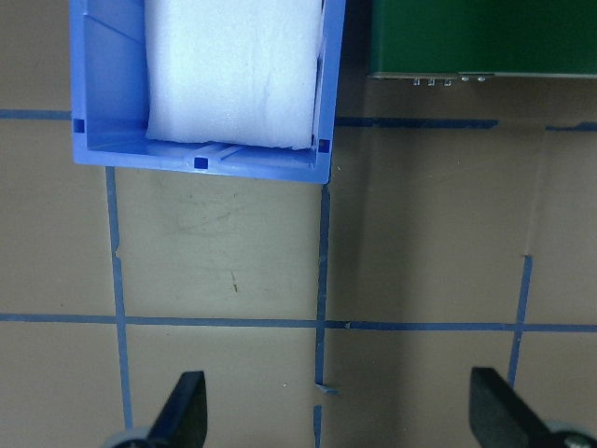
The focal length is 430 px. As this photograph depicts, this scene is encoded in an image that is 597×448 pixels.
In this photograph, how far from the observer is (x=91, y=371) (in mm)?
538

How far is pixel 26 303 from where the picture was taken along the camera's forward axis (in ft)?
1.695

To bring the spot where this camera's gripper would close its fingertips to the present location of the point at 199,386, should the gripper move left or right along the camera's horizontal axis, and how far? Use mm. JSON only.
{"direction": "left", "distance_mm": 45}

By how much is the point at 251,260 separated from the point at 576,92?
1.312ft

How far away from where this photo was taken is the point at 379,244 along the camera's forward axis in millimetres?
500

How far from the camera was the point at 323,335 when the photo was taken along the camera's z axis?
52.7cm

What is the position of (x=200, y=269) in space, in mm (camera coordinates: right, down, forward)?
(-118, 51, 507)

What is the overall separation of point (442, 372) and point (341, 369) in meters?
0.126

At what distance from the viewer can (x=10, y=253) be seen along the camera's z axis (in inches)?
19.75

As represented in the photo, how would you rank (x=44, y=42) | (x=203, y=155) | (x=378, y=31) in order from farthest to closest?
(x=44, y=42) → (x=378, y=31) → (x=203, y=155)

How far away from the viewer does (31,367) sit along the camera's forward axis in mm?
537

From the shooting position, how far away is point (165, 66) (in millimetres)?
421

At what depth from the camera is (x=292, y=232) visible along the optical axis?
1.631ft

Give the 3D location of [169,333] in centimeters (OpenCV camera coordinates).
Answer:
(-16.0, 13.1, 52.7)

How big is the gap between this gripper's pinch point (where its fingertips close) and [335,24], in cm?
25.9

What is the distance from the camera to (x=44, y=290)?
1.683 ft

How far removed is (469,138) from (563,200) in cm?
13.2

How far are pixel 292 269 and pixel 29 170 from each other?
0.314m

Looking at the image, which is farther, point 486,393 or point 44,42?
point 44,42

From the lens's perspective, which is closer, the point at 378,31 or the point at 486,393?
the point at 486,393

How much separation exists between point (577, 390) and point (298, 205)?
426 millimetres

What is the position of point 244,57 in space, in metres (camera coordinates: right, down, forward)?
(-0.054, -0.163, 0.419)

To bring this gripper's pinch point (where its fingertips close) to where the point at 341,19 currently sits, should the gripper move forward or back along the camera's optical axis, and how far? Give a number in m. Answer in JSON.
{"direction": "forward", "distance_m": 0.156}

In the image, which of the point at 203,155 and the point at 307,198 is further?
the point at 307,198

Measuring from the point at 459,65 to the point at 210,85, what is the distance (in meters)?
0.233

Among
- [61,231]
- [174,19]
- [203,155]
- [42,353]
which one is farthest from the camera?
[42,353]

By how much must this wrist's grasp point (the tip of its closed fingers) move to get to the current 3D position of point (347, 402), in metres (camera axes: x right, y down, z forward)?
(0.047, 0.167, 0.389)
